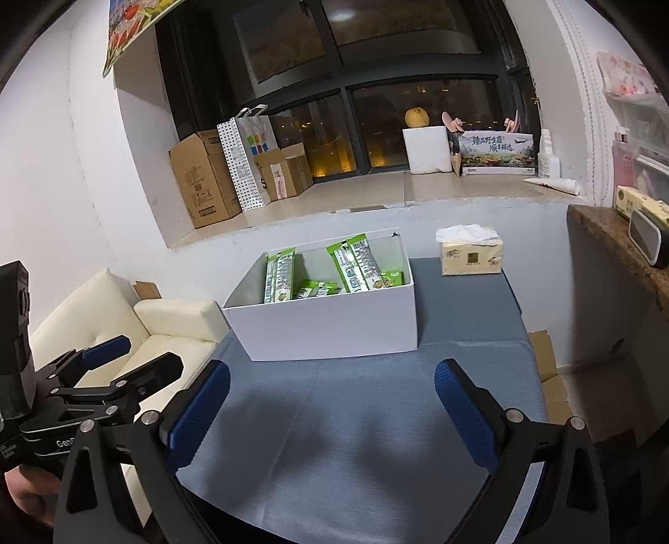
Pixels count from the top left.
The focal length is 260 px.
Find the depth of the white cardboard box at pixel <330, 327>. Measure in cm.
The white cardboard box at pixel <330, 327> lies at roughly 35.8 centimetres from the camera.

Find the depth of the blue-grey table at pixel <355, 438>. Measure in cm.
Along the camera's viewing axis, the blue-grey table at pixel <355, 438> is 27.4 centimetres out.

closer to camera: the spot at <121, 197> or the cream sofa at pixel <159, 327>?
Of the two, the spot at <121, 197> and the cream sofa at pixel <159, 327>, the one nearest the camera is the spot at <121, 197>.

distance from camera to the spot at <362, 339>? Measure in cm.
From the lens, the spot at <362, 339> is about 36.4 centimetres away.

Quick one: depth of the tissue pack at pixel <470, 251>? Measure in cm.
The depth of the tissue pack at pixel <470, 251> is 45.4 centimetres.

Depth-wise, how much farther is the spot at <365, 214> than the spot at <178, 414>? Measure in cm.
Subtracting the depth of the spot at <178, 414> from that of the spot at <365, 214> gives 55.5 centimetres.

